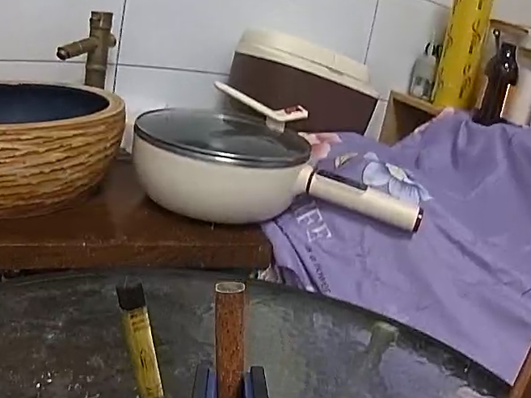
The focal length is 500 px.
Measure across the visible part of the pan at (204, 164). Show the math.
Real size ≈ 40.1 cm
Edges: (133, 153), (400, 199)
Size in pixels = √((400 - 133)² + (199 - 153)²) = 271 px
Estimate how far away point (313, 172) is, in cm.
73.1
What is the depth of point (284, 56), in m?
0.843
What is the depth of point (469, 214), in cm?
79.9
